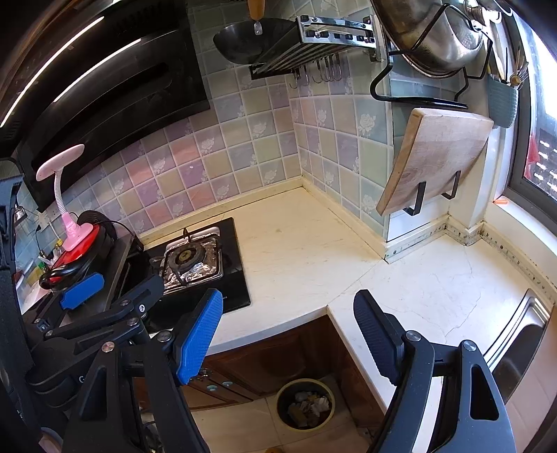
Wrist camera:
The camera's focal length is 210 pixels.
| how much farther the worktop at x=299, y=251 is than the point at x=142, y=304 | 56.6 cm |
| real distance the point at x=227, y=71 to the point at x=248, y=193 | 55.9 cm |
